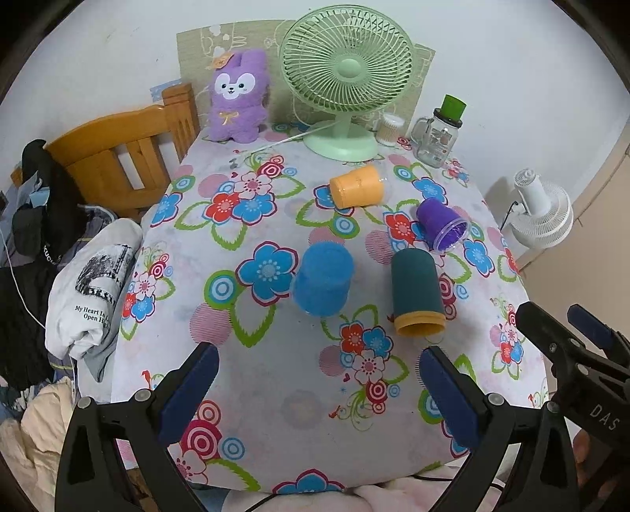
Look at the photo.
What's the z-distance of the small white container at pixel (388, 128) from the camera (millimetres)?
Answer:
488 millimetres from the camera.
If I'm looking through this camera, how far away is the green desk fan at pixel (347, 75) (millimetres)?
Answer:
273 millimetres from the camera.
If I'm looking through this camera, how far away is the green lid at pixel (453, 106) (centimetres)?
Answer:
The depth is 37.0 centimetres.
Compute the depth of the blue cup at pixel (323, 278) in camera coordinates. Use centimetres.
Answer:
It's roughly 23.9 centimetres from the lens.
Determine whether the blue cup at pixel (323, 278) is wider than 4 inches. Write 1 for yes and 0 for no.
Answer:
0
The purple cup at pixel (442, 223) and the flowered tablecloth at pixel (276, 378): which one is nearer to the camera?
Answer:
The flowered tablecloth is nearer.
